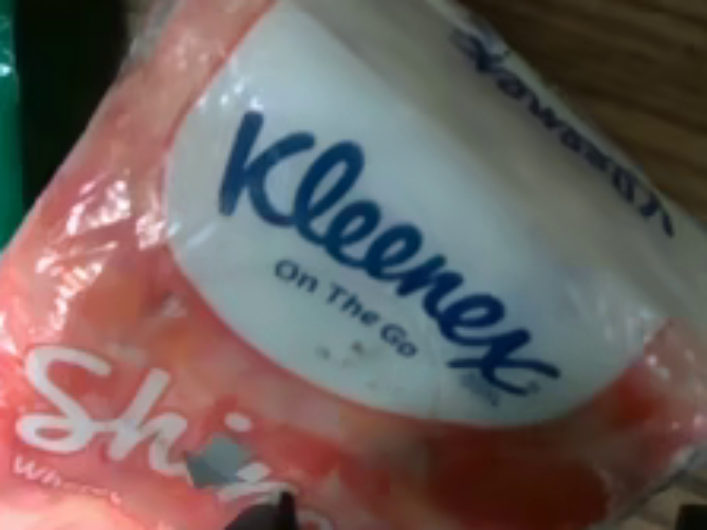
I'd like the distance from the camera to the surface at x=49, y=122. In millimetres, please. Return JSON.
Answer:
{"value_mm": 115}
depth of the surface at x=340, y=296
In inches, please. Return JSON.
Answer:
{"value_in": 3.1}
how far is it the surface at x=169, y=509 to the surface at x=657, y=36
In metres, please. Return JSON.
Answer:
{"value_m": 0.060}
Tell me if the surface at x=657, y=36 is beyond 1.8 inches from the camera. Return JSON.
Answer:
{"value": true}
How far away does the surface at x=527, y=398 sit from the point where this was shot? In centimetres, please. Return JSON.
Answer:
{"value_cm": 7.8}
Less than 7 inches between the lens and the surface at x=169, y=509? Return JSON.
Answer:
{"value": true}
